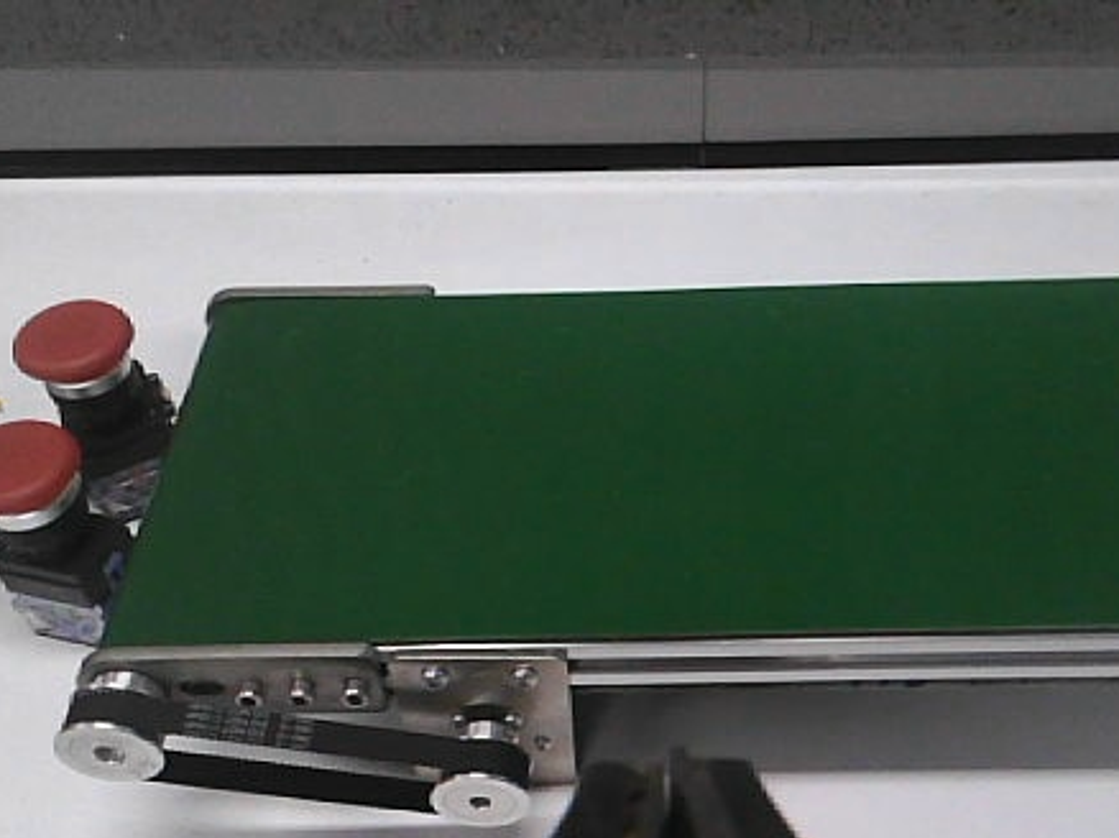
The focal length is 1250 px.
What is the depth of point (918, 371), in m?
0.409
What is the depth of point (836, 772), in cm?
39.7
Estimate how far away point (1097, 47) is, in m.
0.560
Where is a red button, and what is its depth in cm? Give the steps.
Position in the image: (70, 343)
Edges: (16, 341), (131, 341)
Span in the image = 131 - 16 = 115 px
Real span ~ 3.6 cm
Distance = focal length * real span / span in the image = 1250 * 3.6 / 115 = 39.1 cm
